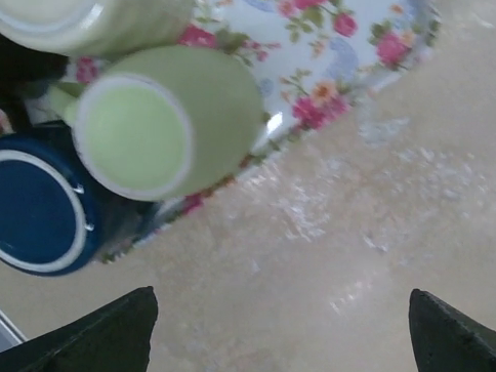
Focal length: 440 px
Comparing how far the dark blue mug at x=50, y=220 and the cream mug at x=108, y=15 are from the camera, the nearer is the cream mug.
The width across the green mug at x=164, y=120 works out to 7 cm.
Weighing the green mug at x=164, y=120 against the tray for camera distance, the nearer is the green mug.
